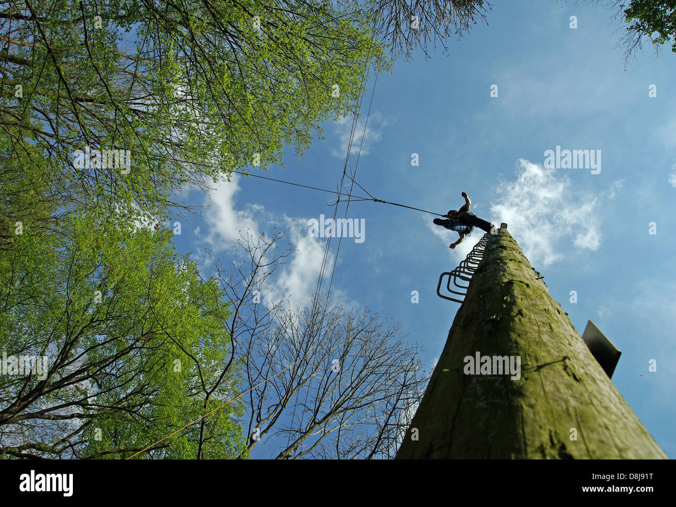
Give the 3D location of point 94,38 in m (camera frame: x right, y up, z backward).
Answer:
(-3.86, 3.41, -4.57)

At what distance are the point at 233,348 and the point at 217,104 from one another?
4.48 m

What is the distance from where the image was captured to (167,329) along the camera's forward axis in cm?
614

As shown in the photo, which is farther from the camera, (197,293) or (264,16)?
(197,293)

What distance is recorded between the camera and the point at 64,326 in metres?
6.34

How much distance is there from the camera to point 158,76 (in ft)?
16.8

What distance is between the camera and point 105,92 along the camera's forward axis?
18.4 ft

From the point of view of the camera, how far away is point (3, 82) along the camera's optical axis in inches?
188

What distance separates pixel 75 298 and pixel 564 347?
27.4 ft

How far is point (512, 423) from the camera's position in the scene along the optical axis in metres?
0.89

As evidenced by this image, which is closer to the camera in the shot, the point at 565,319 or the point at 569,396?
the point at 569,396

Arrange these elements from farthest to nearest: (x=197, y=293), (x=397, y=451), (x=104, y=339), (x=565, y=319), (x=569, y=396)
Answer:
1. (x=197, y=293)
2. (x=104, y=339)
3. (x=565, y=319)
4. (x=397, y=451)
5. (x=569, y=396)

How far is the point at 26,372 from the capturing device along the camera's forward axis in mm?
6713

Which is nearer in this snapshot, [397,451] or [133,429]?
[397,451]

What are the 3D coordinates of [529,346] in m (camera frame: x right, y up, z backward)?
(0.87, -0.42, -1.31)

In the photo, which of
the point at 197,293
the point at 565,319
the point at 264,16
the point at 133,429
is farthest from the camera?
the point at 197,293

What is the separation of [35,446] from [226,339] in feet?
13.1

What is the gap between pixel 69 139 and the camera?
5607 mm

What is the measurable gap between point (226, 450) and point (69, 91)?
21.2 feet

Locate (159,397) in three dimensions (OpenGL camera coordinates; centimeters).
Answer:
(-388, -313, -627)

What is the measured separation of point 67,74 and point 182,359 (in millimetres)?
5782

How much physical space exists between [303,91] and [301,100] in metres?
0.21
